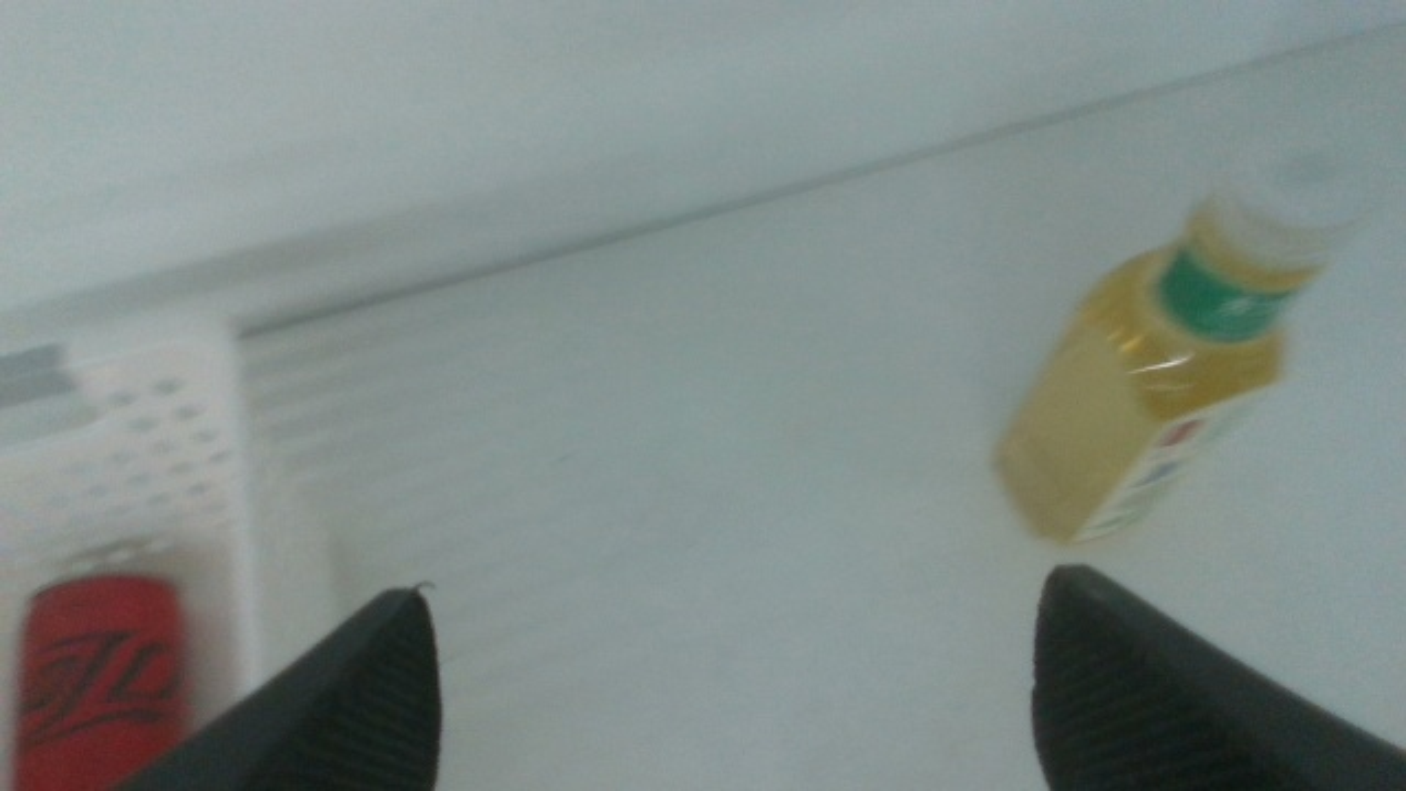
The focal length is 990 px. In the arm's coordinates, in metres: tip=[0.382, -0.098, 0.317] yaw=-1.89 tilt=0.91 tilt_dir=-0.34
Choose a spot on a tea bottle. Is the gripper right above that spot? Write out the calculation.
Tea bottle: at (1154, 385)
Spot straight below the gripper: below the image
Offset right in the image ≈ 0.153 m
Offset up in the image ≈ 0.134 m
Image right, in the arm's axes = (cos(yaw), sin(yaw)) = (cos(-1.89), sin(-1.89)) = (-0.314, -0.949)
Image up, in the arm's axes = (-sin(yaw), cos(yaw)) = (0.949, -0.314)
Move = offset right × image right + offset up × image up = 0.153 × (-0.314, -0.949) + 0.134 × (0.949, -0.314) = (0.079, -0.187) m
Target = tip + move = (0.382, -0.098) + (0.079, -0.187) = (0.461, -0.285) m
Distance to move = √(0.079² + (-0.187)²) = 0.203 m
Lined up (within 0.02 m)? 0.203 ≥ 0.02, so no
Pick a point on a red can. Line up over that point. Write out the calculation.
Red can: at (99, 682)
Spot straight below the gripper: below the image
Offset right in the image ≈ -0.207 m
Offset up in the image ≈ 0.059 m
Image right, in the arm's axes = (cos(yaw), sin(yaw)) = (cos(-1.89), sin(-1.89)) = (-0.314, -0.949)
Image up, in the arm's axes = (-sin(yaw), cos(yaw)) = (0.949, -0.314)
Move = offset right × image right + offset up × image up = -0.207 × (-0.314, -0.949) + 0.059 × (0.949, -0.314) = (0.121, 0.178) m
Target = tip + move = (0.382, -0.098) + (0.121, 0.178) = (0.503, 0.080) m
Distance to move = √(0.121² + 0.178²) = 0.215 m
Lined up to begin with (within 0.02 m)? 0.215 ≥ 0.02, so no
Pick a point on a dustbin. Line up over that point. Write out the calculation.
Dustbin: at (152, 440)
Spot straight below the gripper: below the image
Offset right in the image ≈ -0.195 m
Offset up in the image ≈ 0.137 m
Image right, in the arm's axes = (cos(yaw), sin(yaw)) = (cos(-1.89), sin(-1.89)) = (-0.314, -0.949)
Image up, in the arm's axes = (-sin(yaw), cos(yaw)) = (0.949, -0.314)
Move = offset right × image right + offset up × image up = -0.195 × (-0.314, -0.949) + 0.137 × (0.949, -0.314) = (0.191, 0.142) m
Target = tip + move = (0.382, -0.098) + (0.191, 0.142) = (0.573, 0.044) m
Distance to move = √(0.191² + 0.142²) = 0.238 m
Lined up to begin with (within 0.02 m)? 0.238 ≥ 0.02, so no
